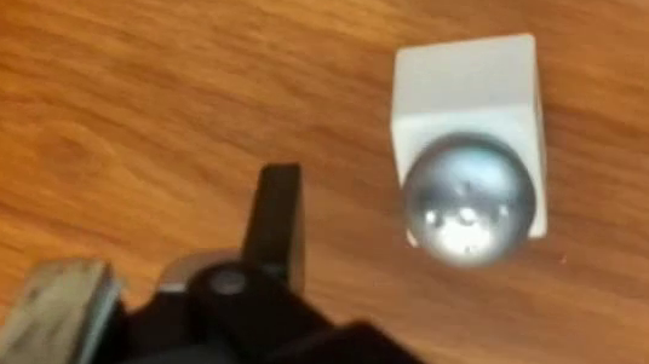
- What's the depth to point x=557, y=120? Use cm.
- 23.5 cm from the camera.
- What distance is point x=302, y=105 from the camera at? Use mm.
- 247 mm, roughly.
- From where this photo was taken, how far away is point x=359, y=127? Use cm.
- Close to 24.6 cm.
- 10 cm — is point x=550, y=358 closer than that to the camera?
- Nope
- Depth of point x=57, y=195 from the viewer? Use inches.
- Somewhere near 10.6 in.
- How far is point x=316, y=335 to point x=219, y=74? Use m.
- My estimate is 0.157 m.
